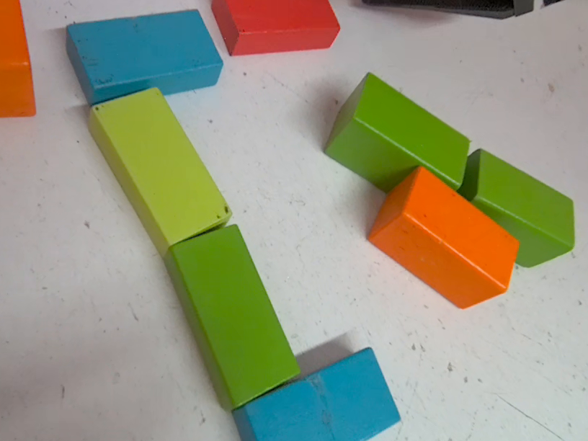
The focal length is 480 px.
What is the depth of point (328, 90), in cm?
25.4
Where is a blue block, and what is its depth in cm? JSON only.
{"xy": [336, 407], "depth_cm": 18.1}
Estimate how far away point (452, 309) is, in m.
0.236
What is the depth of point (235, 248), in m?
0.188
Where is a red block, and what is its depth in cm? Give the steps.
Pixel: (274, 17)
Edge pixels: (215, 19), (336, 19)
Apparent span = 336 - 215 = 121 px
Actual span ≈ 6.2 cm
Distance from the camera = focal length * actual span / apparent span = 480 * 6.2 / 121 = 24.6 cm
